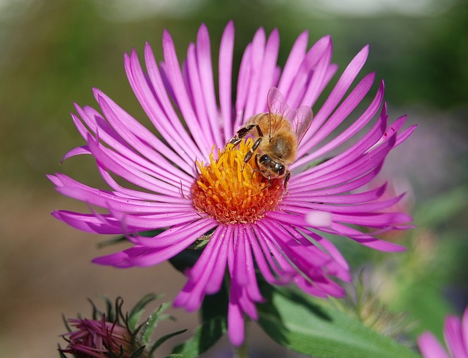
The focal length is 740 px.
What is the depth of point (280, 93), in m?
0.092
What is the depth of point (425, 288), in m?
0.111
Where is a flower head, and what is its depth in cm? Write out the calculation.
Pixel: (236, 179)
Edges: (49, 176), (377, 171)
Size in the image = √((377 - 49)² + (176 - 171)²) = 328 px
Actual size ≈ 3.9 cm
Distance = focal length · actual size / size in the image = 740 · 3.9 / 328 = 8.8 cm
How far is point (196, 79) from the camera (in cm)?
9.5
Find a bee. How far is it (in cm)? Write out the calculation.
Pixel: (275, 136)
Edges: (263, 188), (285, 100)
Size in the image = √((285 - 263)² + (188 - 100)²) = 91 px
Actual size ≈ 1.2 cm
Distance = focal length · actual size / size in the image = 740 · 1.2 / 91 = 9.8 cm
